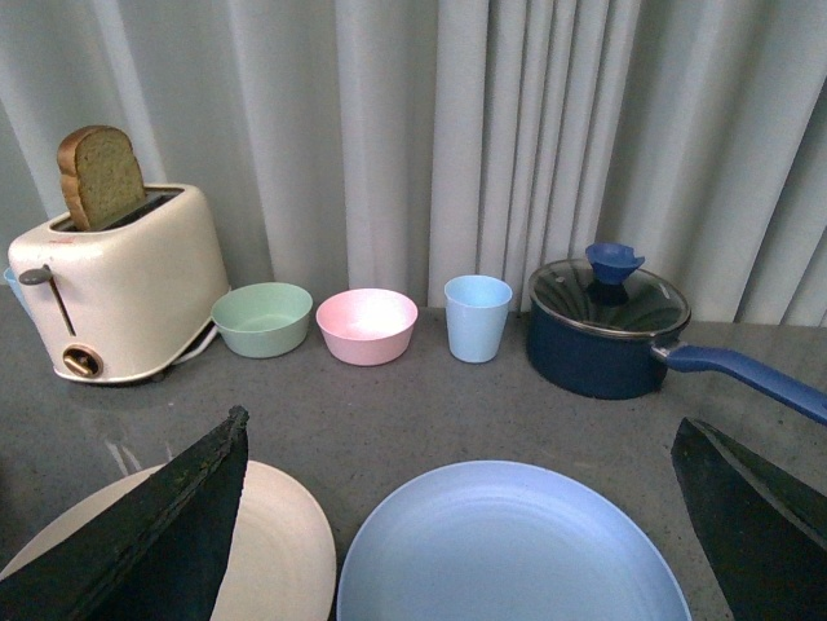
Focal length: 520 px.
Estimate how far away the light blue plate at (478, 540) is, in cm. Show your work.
True span ≈ 20.9 cm
Opposite edges: (354, 540), (649, 540)
Apparent span = 649 - 354 = 295 px
Distance = focal length · true span / apparent span = 520 · 20.9 / 295 = 36.8 cm
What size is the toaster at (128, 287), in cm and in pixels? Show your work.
True span ≈ 21.2 cm
Opposite edges: (34, 321), (219, 256)
Apparent span = √((219 - 34)² + (321 - 256)²) = 196 px
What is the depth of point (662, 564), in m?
0.345
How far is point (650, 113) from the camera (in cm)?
57.2
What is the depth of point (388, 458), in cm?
46.2
